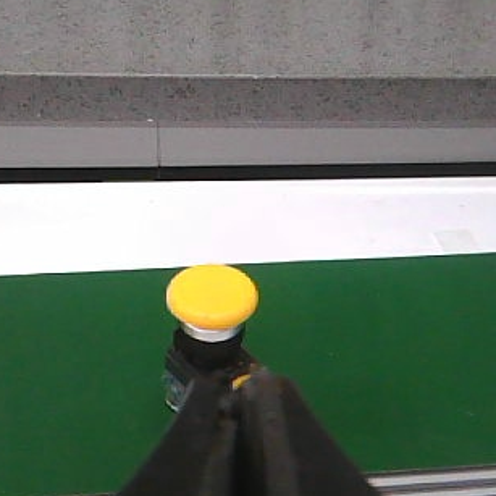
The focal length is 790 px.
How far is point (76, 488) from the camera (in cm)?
33.5
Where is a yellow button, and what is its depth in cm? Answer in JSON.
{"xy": [207, 296], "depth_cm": 34.0}
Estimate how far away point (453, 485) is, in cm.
35.4
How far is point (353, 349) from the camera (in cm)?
40.6
